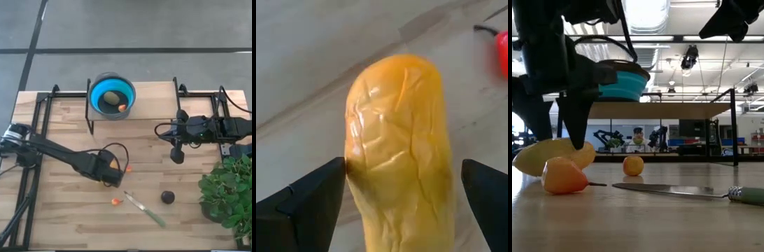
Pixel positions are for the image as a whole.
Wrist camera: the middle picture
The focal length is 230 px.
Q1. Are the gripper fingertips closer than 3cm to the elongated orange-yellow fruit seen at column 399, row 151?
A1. yes

